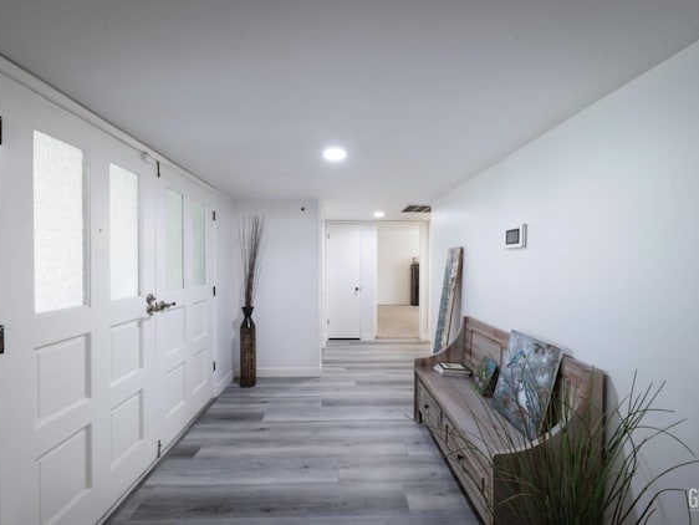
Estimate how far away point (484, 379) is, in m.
2.373
